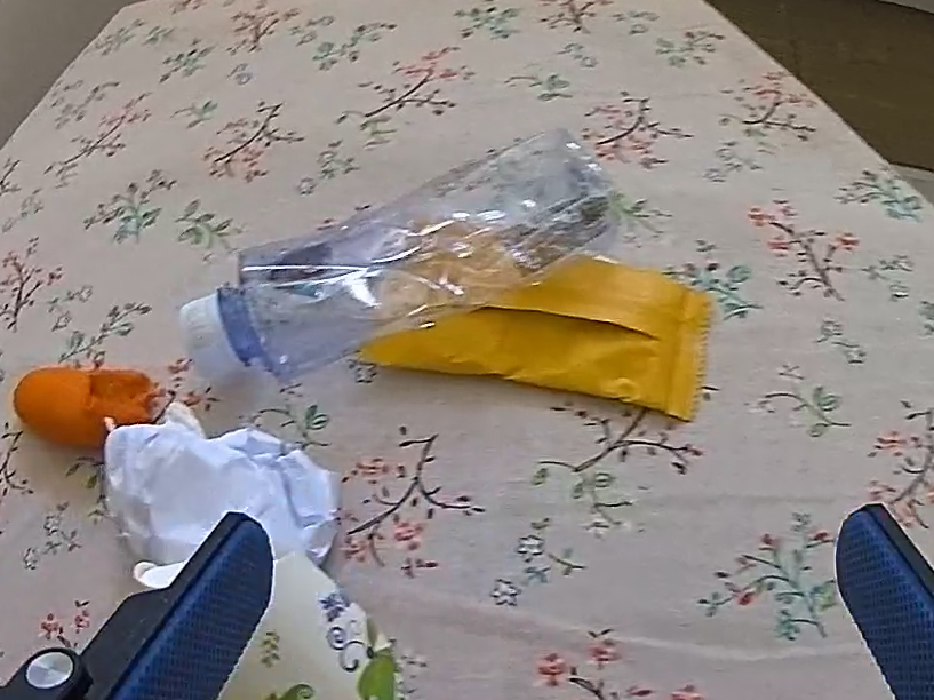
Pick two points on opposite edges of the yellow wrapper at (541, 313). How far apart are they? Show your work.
Real size ~ 4.5 cm
Edges: (528, 386), (549, 271)
Size in the image = sqrt((549 - 528)**2 + (386 - 271)**2) = 117 px
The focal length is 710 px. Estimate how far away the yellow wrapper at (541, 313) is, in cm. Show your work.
Depth = focal length * real size / size in the image = 710 * 4.5 / 117 = 27.3 cm
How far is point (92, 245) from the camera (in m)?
0.314
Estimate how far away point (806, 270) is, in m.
0.303
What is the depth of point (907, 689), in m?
0.079
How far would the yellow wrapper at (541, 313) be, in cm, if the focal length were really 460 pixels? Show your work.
Depth = focal length * real size / size in the image = 460 * 4.5 / 117 = 17.7 cm
